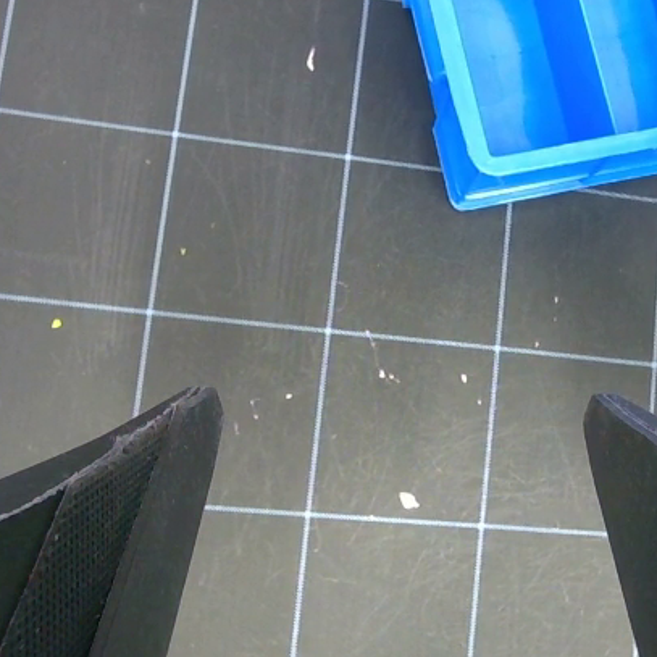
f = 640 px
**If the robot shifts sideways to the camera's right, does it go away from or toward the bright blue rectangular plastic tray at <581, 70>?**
toward

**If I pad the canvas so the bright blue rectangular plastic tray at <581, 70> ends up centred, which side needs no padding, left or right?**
left

